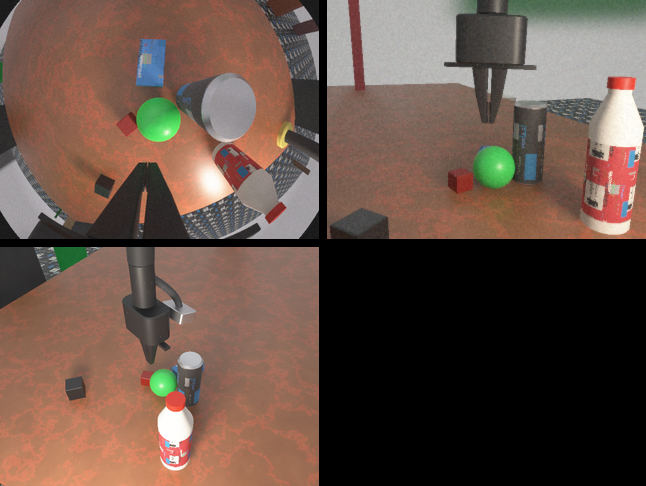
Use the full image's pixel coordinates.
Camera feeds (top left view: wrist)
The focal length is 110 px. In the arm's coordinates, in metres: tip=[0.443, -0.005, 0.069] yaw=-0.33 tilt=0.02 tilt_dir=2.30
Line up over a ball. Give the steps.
Ball: at (158, 119)
Spot straight below the gripper: (151, 140)
Error right in the picture ≈ 0.010 m
Error up in the picture ≈ 0.034 m
Picture right, in the arm's axes = (cos(yaw), sin(yaw)) = (cos(-0.33), sin(-0.33)) = (0.946, -0.324)
Picture up, in the arm's axes = (-sin(yaw), cos(yaw)) = (0.324, 0.946)
Move = error right · picture right + error up · picture up = 0.010 · (0.946, -0.324) + 0.034 · (0.324, 0.946) = (0.020, 0.029) m
Goal = tip + move = (0.443, -0.005) + (0.020, 0.029) = (0.463, 0.024) m
Distance to move = √(0.020² + 0.029²) = 0.035 m
Lined up before moving (within 0.02 m)? 0.035 ≥ 0.02, so no
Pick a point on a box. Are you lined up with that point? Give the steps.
Box: at (151, 63)
Spot straight below the gripper: (151, 140)
Error right in the picture ≈ 0.000 m
Error up in the picture ≈ 0.114 m
Picture right, in the arm's axes = (cos(yaw), sin(yaw)) = (cos(-0.33), sin(-0.33)) = (0.946, -0.324)
Picture up, in the arm's axes = (-sin(yaw), cos(yaw)) = (0.324, 0.946)
Move = error right · picture right + error up · picture up = 0.000 · (0.946, -0.324) + 0.114 · (0.324, 0.946) = (0.037, 0.108) m
Goal = tip + move = (0.443, -0.005) + (0.037, 0.108) = (0.480, 0.103) m
Distance to move = √(0.037² + 0.108²) = 0.114 m
Lined up (within 0.02 m)? 0.114 ≥ 0.02, so no
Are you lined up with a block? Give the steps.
Block: at (128, 124)
Spot straight below the gripper: (151, 140)
Error right in the picture ≈ -0.039 m
Error up in the picture ≈ 0.018 m
Picture right, in the arm's axes = (cos(yaw), sin(yaw)) = (cos(-0.33), sin(-0.33)) = (0.946, -0.324)
Picture up, in the arm's axes = (-sin(yaw), cos(yaw)) = (0.324, 0.946)
Move = error right · picture right + error up · picture up = -0.039 · (0.946, -0.324) + 0.018 · (0.324, 0.946) = (-0.031, 0.030) m
Goal = tip + move = (0.443, -0.005) + (-0.031, 0.030) = (0.412, 0.025) m
Distance to move = √((-0.031)² + 0.030²) = 0.043 m
Lined up (within 0.02 m)? 0.043 ≥ 0.02, so no
